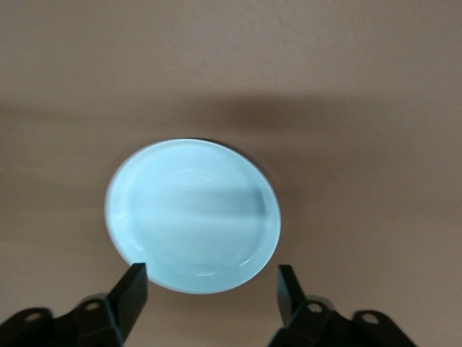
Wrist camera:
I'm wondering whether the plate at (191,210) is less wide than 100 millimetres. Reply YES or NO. NO
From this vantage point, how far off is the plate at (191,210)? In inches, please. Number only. 12.3
